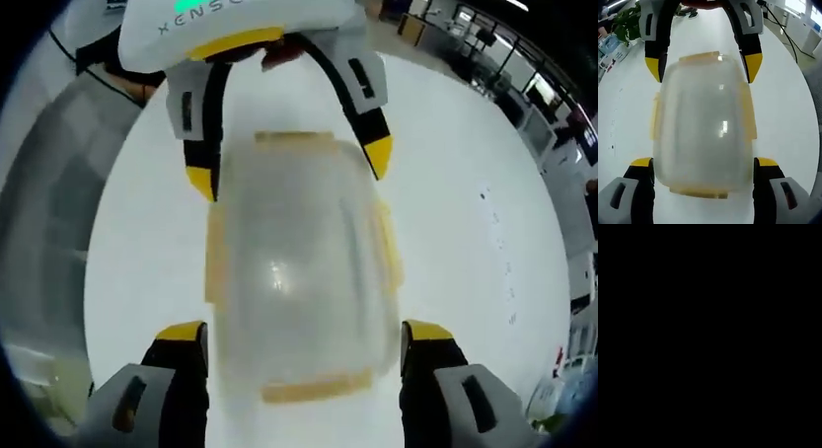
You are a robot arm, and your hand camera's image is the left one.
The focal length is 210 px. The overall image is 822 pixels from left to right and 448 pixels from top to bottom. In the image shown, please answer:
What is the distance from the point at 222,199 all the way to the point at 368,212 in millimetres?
155

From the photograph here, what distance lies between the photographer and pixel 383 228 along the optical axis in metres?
0.207

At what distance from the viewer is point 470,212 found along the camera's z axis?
22.7cm

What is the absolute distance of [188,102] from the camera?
9.9 cm

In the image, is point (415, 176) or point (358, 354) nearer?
point (358, 354)

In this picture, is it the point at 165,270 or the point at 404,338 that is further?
the point at 165,270

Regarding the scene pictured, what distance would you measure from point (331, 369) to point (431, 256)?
0.523 feet

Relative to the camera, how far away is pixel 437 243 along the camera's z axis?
0.205 m

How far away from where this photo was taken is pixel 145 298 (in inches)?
6.37

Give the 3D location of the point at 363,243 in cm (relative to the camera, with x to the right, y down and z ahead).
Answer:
(6.4, 1.9, 20.0)

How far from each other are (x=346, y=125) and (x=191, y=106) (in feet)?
0.725

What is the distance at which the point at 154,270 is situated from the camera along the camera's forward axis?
0.174 meters

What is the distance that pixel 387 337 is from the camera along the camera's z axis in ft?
0.541

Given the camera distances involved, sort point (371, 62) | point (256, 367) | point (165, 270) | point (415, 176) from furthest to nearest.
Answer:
point (415, 176)
point (165, 270)
point (256, 367)
point (371, 62)

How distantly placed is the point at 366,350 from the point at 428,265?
0.372ft

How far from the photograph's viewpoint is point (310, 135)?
24.9cm

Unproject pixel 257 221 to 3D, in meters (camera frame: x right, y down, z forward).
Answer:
(-0.040, -0.002, 0.201)

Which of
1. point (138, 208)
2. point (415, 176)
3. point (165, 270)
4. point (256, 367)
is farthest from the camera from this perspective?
point (415, 176)

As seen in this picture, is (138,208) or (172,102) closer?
(172,102)

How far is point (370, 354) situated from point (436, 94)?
1.828 ft

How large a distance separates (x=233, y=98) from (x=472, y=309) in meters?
0.452

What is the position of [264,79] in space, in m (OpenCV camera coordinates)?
(-0.063, -0.256, 0.302)

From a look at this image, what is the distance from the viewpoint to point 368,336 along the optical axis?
16.5cm
